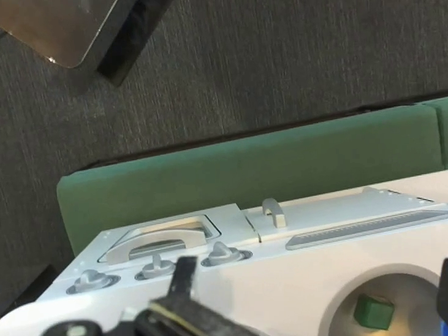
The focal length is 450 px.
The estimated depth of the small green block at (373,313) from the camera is 48.0 centimetres.
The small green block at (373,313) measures 4.3 centimetres across.
